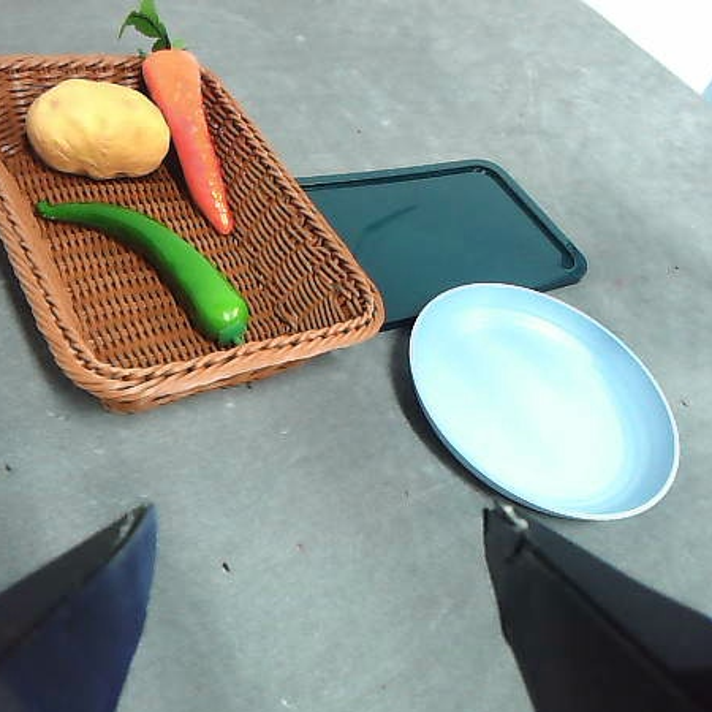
The arm's lateral step to align the jaws with the brown wicker basket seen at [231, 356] is 0.05 m to the left.
The horizontal and vertical correction to target the orange-yellow oval fruit is 0.15 m to the left and 0.06 m up.
Distance from the claw tips to the pepper is estimated at 0.34 m.
